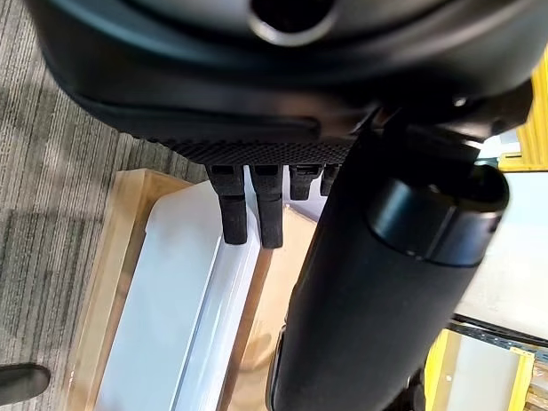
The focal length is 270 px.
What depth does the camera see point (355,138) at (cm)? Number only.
6.3
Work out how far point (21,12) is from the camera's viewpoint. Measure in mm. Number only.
461
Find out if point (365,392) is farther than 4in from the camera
No
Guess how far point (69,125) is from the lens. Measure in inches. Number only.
19.9
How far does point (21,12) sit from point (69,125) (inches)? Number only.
7.4
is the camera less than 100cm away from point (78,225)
Yes
